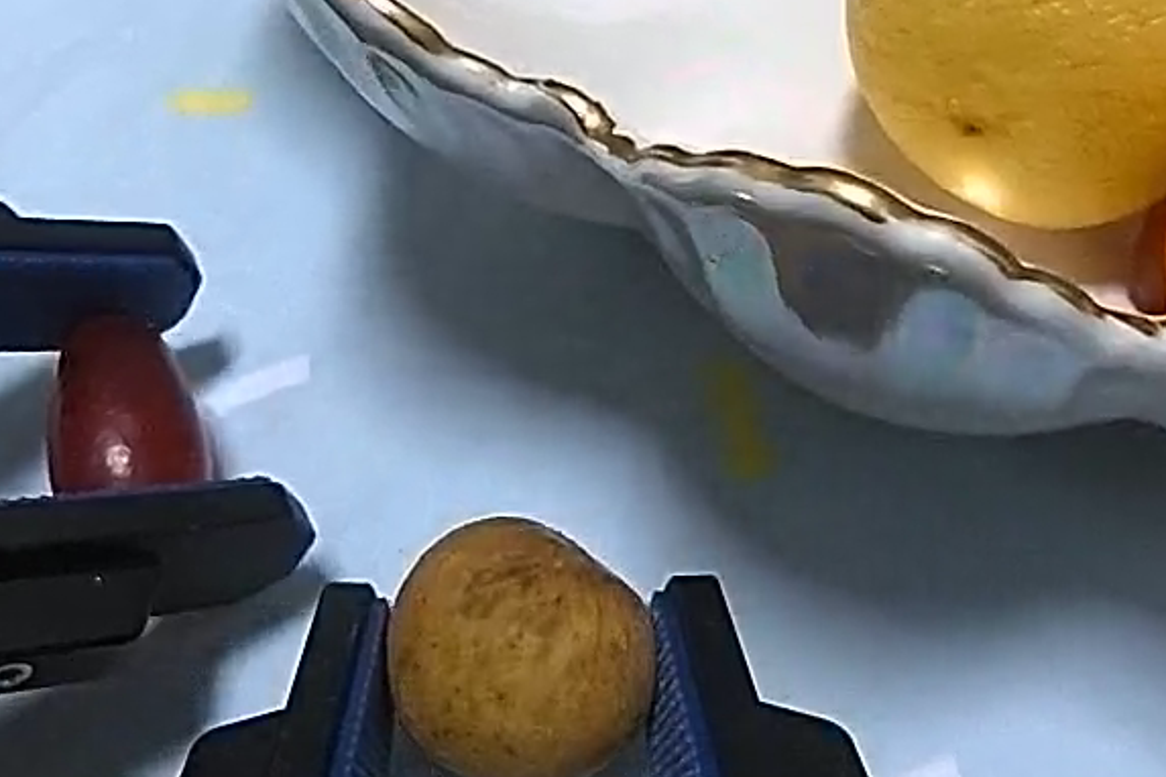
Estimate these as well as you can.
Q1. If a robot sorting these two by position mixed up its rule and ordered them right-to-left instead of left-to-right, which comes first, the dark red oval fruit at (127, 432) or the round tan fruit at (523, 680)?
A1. The round tan fruit.

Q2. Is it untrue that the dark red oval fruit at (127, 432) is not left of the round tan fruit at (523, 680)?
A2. Yes.

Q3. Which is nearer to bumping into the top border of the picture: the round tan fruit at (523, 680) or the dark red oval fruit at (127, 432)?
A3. The dark red oval fruit.

